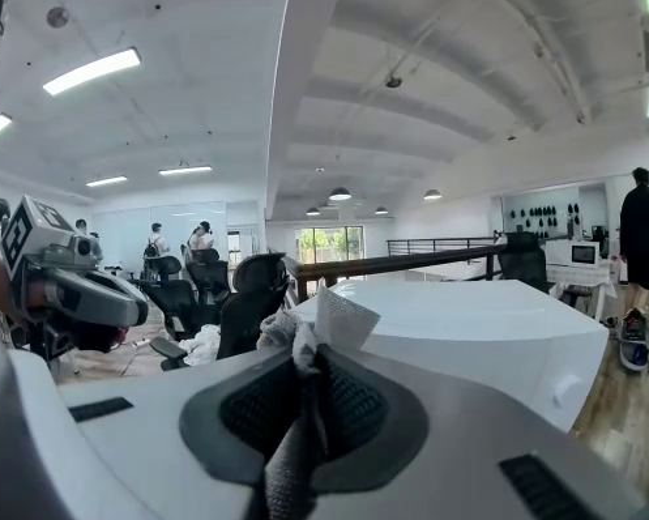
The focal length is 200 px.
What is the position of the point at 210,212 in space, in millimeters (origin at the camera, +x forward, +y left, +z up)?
(4751, 3056, 1265)

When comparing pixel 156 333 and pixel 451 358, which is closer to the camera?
pixel 451 358

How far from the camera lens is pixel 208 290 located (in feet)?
6.903

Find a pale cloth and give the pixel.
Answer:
[311,323]

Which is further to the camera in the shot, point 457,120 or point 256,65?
point 457,120

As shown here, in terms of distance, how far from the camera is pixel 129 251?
400.5cm

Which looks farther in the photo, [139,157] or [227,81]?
[139,157]

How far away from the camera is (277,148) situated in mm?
1922

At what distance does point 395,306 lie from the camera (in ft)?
1.061

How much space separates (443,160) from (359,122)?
3.467 meters

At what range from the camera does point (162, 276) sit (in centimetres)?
127.9

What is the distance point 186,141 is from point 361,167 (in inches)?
196.58

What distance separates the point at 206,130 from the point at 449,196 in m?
7.346

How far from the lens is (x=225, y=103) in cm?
277.0

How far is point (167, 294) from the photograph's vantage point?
4.389 feet

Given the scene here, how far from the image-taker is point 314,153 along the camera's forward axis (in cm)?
487.6

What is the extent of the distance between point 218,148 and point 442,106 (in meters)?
5.272

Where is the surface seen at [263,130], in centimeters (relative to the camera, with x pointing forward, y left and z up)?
(380.3, 136.1, 292.5)
